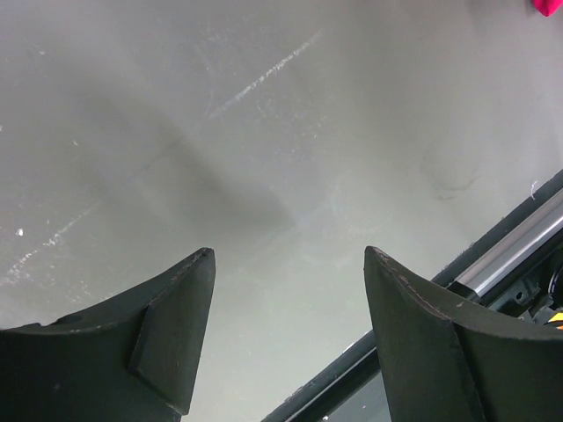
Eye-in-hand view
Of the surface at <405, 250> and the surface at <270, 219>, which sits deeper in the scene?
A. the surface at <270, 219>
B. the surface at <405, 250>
B. the surface at <405, 250>
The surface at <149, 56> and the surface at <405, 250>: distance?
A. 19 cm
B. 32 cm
A. 19 cm
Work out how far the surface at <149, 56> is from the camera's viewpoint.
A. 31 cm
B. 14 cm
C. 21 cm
B. 14 cm
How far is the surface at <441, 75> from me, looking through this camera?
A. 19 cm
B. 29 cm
A. 19 cm
